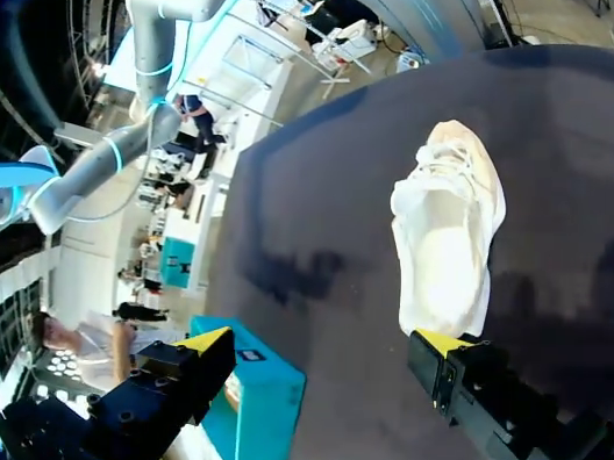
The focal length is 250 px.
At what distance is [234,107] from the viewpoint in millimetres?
3721

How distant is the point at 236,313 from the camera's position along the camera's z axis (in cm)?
69.5

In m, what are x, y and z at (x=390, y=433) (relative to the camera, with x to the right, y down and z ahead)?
(0.120, 0.308, 0.260)

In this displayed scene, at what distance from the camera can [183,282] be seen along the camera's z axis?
137.4cm

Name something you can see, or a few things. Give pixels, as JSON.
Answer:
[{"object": "shoe", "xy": [449, 234]}]

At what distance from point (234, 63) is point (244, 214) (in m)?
3.059

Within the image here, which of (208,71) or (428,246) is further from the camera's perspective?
(208,71)

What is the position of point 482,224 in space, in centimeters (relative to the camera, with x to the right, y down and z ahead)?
(17.4, -0.7, 20.1)

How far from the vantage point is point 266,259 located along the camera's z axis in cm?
62.7

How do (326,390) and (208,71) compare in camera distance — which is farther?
(208,71)

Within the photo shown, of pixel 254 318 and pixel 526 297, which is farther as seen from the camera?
pixel 254 318

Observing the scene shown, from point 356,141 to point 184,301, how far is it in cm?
418.3

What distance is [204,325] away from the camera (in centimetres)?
57.0

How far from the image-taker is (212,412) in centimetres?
54.2

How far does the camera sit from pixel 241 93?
3.301 m

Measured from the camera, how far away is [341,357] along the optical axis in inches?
14.78

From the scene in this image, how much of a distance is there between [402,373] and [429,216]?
222 millimetres

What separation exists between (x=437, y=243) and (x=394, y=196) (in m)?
0.094
